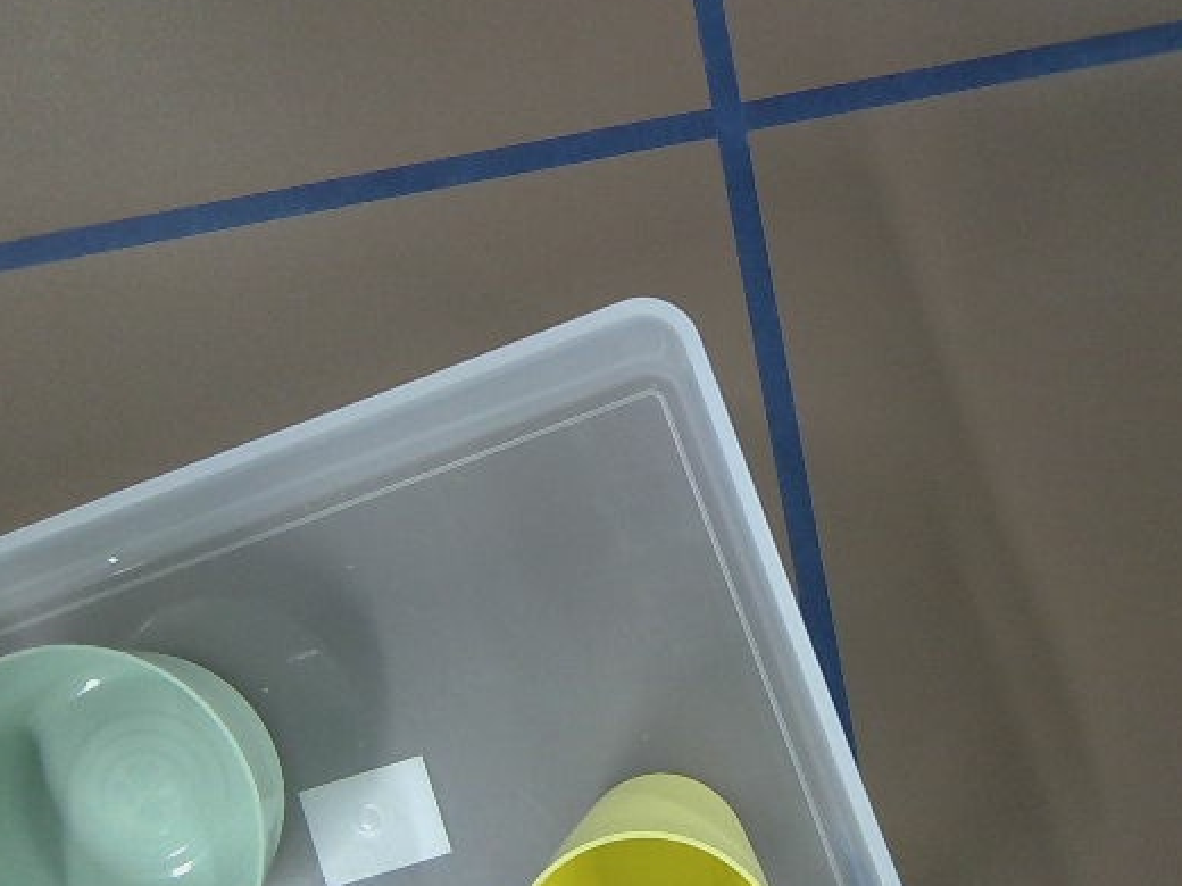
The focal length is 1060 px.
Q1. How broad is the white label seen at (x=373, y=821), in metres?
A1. 0.045

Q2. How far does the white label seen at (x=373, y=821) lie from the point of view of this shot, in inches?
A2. 14.3

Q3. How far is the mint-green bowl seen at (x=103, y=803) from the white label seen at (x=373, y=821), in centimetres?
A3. 9.2

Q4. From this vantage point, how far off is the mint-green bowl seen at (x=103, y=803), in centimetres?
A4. 36.1

